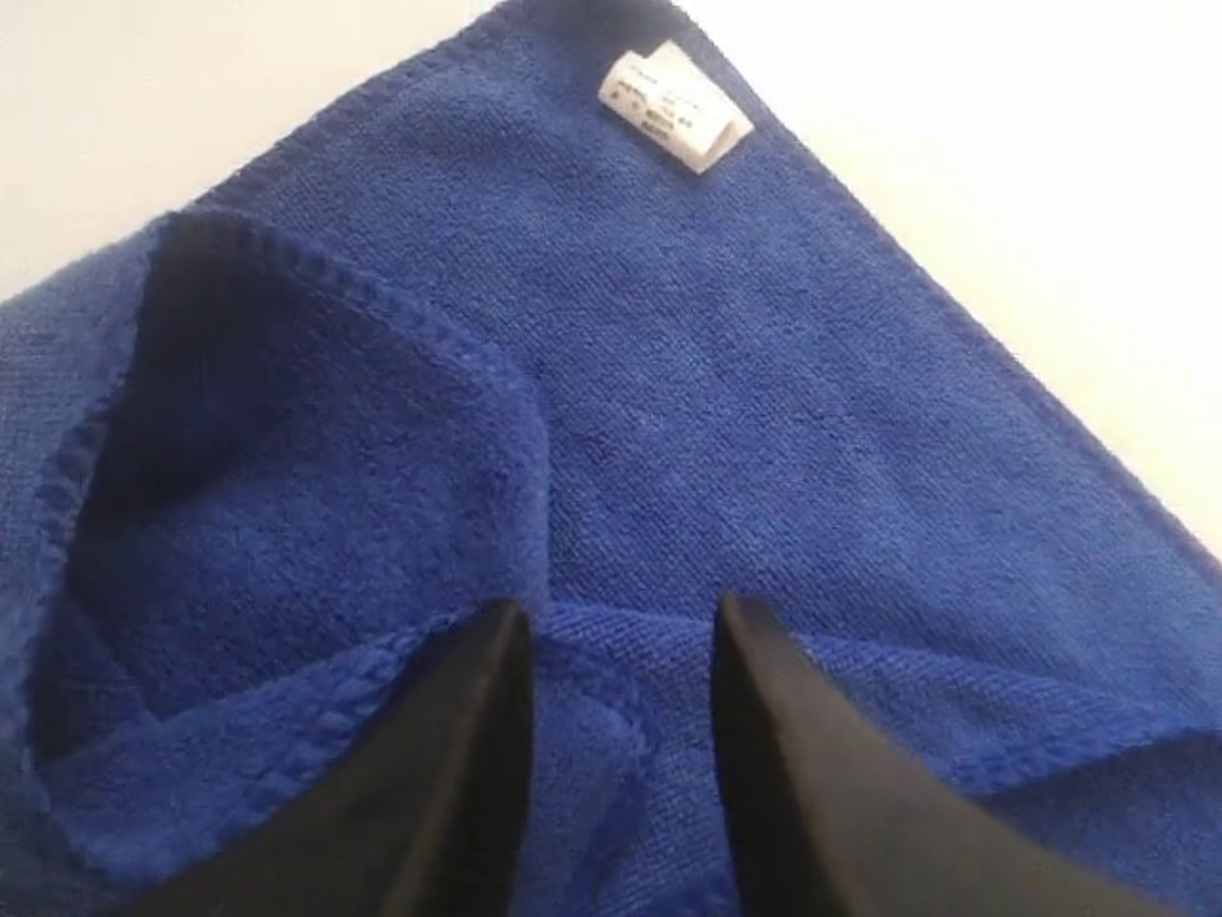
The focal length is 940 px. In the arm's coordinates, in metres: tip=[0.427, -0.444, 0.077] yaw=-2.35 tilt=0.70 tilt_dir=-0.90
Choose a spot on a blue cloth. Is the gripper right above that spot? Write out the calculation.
Blue cloth: at (464, 352)
Spot straight below the gripper: (603, 678)
Offset right in the picture: about -0.023 m
Offset up in the picture: about 0.050 m
Picture right, in the arm's axes = (cos(yaw), sin(yaw)) = (cos(-2.35), sin(-2.35)) = (-0.703, -0.711)
Picture up, in the arm's axes = (-sin(yaw), cos(yaw)) = (0.711, -0.703)
Move = offset right * picture right + offset up * picture up = -0.023 * (-0.703, -0.711) + 0.050 * (0.711, -0.703) = (0.052, -0.019) m
Goal = tip + move = (0.427, -0.444) + (0.052, -0.019) = (0.479, -0.463) m
Distance to move = sqrt(0.052^2 + (-0.019)^2) = 0.055 m
Lined up (within 0.02 m)? 0.055 >= 0.02, so no
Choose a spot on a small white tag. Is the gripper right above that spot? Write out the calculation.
Small white tag: at (659, 94)
Spot straight below the gripper: (603, 678)
Offset right in the picture: about 0.012 m
Offset up in the picture: about 0.112 m
Picture right, in the arm's axes = (cos(yaw), sin(yaw)) = (cos(-2.35), sin(-2.35)) = (-0.703, -0.711)
Picture up, in the arm's axes = (-sin(yaw), cos(yaw)) = (0.711, -0.703)
Move = offset right * picture right + offset up * picture up = 0.012 * (-0.703, -0.711) + 0.112 * (0.711, -0.703) = (0.071, -0.087) m
Goal = tip + move = (0.427, -0.444) + (0.071, -0.087) = (0.498, -0.531) m
Distance to move = sqrt(0.071^2 + (-0.087)^2) = 0.112 m
Lined up (within 0.02 m)? 0.112 >= 0.02, so no
